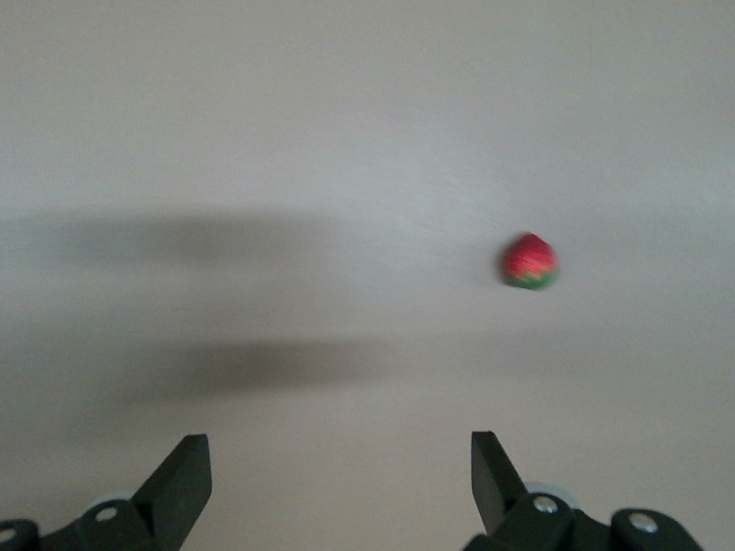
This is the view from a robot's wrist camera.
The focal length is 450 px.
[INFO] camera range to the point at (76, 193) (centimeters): 26.2
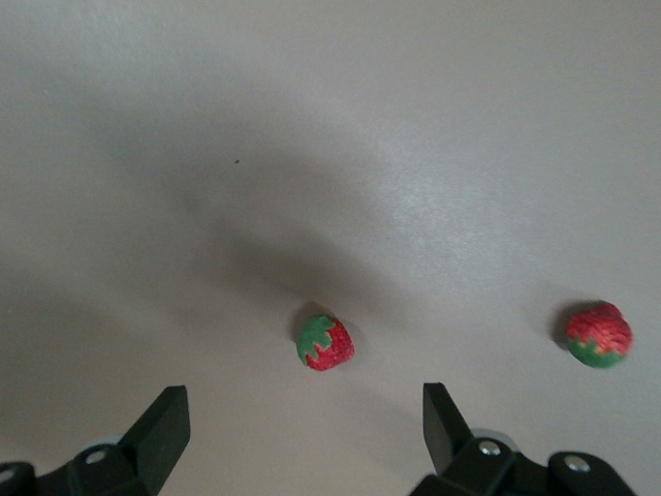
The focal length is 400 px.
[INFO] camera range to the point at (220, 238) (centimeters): 23.4
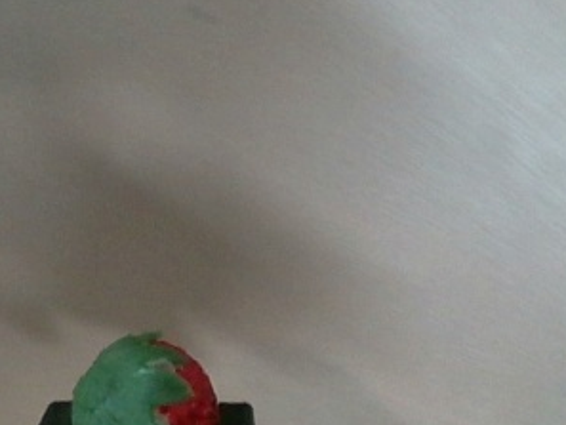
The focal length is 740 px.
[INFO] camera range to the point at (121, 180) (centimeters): 18.8
